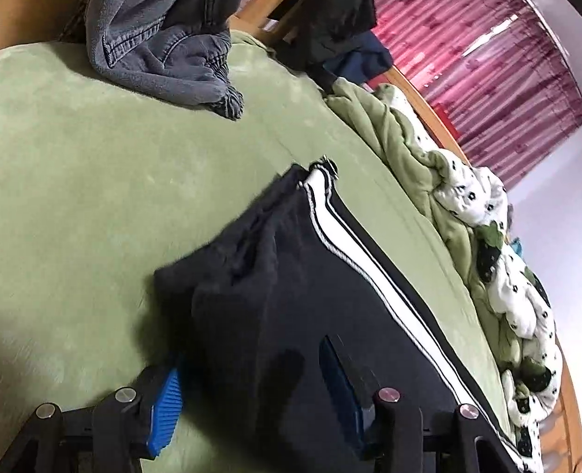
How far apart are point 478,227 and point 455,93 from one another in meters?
1.772

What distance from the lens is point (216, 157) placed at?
18.6 cm

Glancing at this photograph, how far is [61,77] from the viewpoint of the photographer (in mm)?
116

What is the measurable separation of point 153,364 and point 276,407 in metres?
0.057

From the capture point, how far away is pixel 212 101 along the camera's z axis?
0.211 meters

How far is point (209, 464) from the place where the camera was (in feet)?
0.236

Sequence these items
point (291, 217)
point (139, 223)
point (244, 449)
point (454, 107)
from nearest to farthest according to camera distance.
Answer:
point (244, 449), point (139, 223), point (291, 217), point (454, 107)

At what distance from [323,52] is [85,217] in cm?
75.0

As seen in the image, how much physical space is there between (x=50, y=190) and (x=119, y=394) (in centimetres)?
8.4

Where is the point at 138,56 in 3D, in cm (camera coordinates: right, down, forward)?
(-12.2, -15.8, 18.1)

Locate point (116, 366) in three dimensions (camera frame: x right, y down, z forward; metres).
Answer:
(-0.055, 0.041, 0.071)

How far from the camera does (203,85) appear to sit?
201mm

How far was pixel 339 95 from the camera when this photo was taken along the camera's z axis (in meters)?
0.733

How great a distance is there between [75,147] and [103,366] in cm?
10.2

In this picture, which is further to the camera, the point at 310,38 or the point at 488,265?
the point at 488,265

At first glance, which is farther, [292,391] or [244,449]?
[292,391]

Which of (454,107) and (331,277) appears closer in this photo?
(331,277)

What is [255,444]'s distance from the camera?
8.9 centimetres

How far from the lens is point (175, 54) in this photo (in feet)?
0.722

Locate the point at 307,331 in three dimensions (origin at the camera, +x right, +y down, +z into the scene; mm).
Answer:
(10, 50, 146)

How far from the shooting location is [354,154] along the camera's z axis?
553mm

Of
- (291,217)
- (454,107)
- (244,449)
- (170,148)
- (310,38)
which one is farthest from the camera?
(454,107)

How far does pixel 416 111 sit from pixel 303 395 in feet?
3.578
